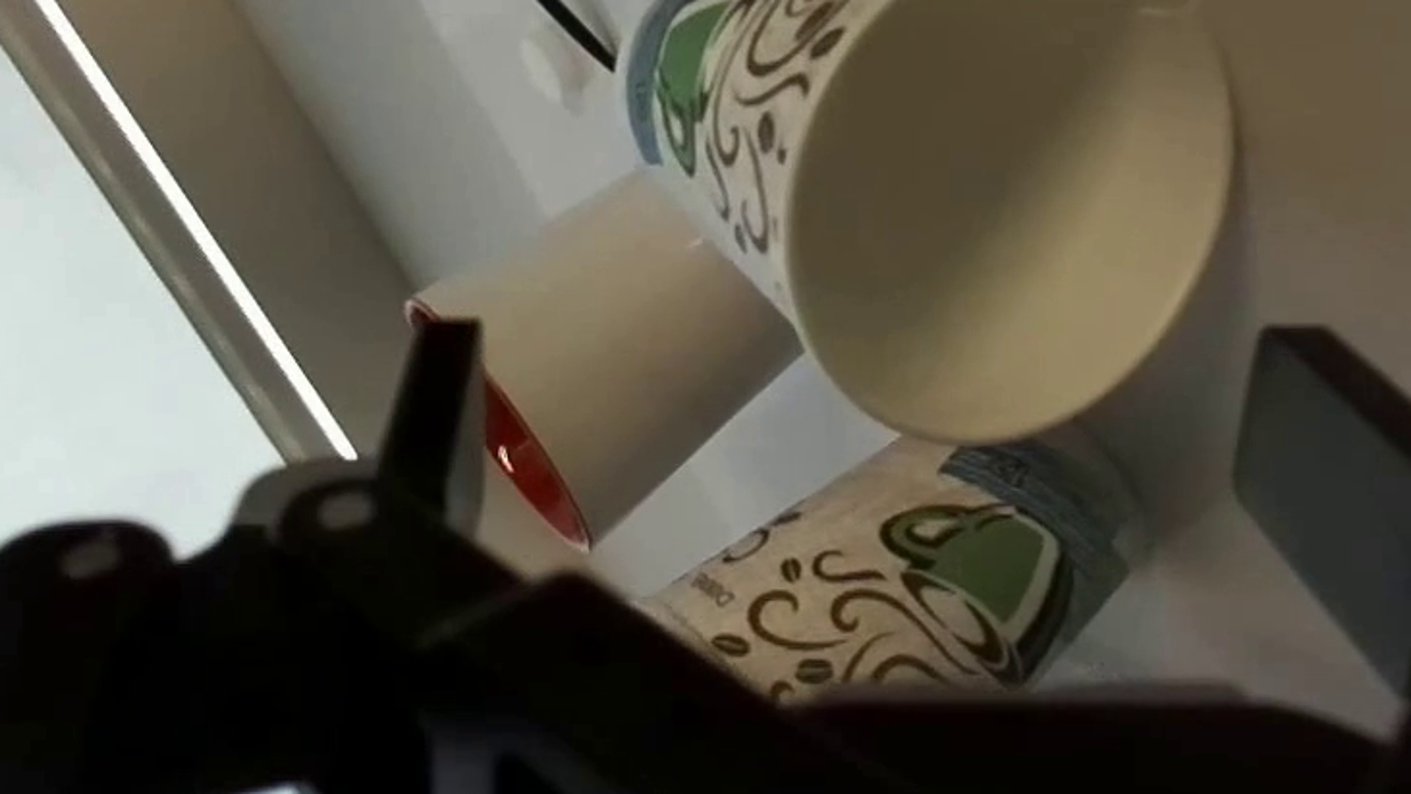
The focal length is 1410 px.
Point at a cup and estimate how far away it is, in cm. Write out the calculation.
Pixel: (935, 114)
Opposite edges: (694, 217), (1230, 160)
Apparent size = sqrt((1230 - 694)^2 + (217 - 160)^2) = 539 px
True size: about 9.6 cm
Distance = focal length * true size / apparent size = 1410 * 9.6 / 539 = 25.1 cm
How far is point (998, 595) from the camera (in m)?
0.337
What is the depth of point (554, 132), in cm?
56.8
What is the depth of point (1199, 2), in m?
0.238
